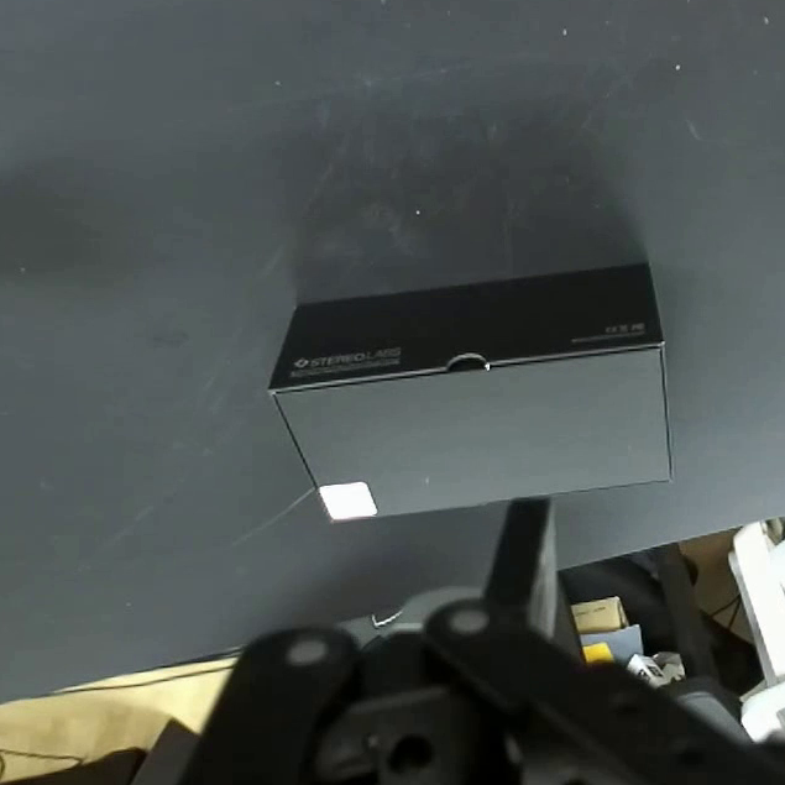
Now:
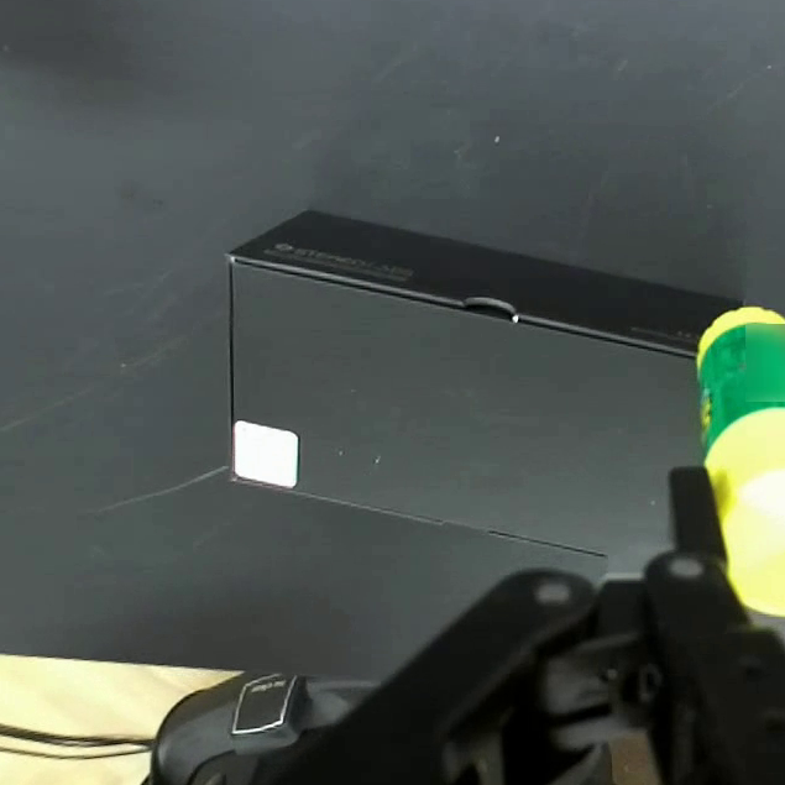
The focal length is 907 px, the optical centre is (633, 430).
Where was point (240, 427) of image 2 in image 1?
[323, 489]
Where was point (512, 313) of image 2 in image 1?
[483, 362]
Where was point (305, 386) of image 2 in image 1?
[360, 454]
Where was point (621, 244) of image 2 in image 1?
[541, 253]
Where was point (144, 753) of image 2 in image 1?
hidden
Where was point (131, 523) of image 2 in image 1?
[259, 547]
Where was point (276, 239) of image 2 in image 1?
[291, 355]
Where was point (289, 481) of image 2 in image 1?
[372, 511]
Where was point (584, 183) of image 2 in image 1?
[496, 221]
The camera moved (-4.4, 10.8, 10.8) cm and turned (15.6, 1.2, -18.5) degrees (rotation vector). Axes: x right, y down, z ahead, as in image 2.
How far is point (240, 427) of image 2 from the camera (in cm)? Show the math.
Same point in image 1: (323, 489)
Lens distortion: small
Corrected for the turn = (323, 489) rotated by (-15.6, -1.2, 18.5) degrees = (245, 632)
Disparity in y = 632 - 427 = 205 px
Pixels from centre = 632 - 430 = 202 px
Depth = (focal length * move down - pixels from centre * move ahead) / disparity = (907 * 10.8 - 202 * 10.8) / 205 = (9795.6 - 2181.6) / 205 = 7614 / 205 = 37.1 cm
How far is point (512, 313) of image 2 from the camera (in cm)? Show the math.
Same point in image 1: (483, 362)
Lens distortion: small
Corrected for the turn = (483, 362) rotated by (-15.6, -1.2, 18.5) degrees = (452, 559)
Disparity in y = 559 - 313 = 246 px
Pixels from centre = 559 - 430 = 129 px
Depth = (focal length * move down - pixels from centre * move ahead) / disparity = (907 * 10.8 - 129 * 10.8) / 246 = (9795.6 - 1393.2) / 246 = 8402.4 / 246 = 34.2 cm
